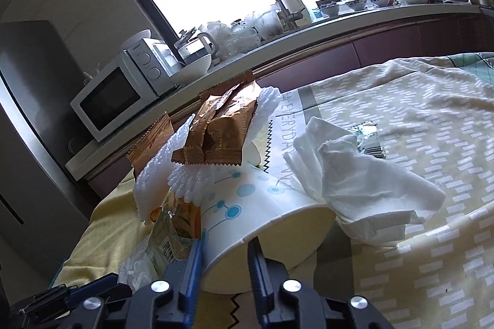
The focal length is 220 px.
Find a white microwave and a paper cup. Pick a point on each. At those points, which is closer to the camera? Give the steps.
White microwave: pixel (118, 93), depth ≈ 76.7 cm
Paper cup: pixel (248, 203), depth ≈ 11.6 cm
Compare the depths: 11.6 < 76.7
Closer: paper cup
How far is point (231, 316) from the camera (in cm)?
12.4
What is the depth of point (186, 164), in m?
0.158
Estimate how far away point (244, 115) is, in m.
0.137
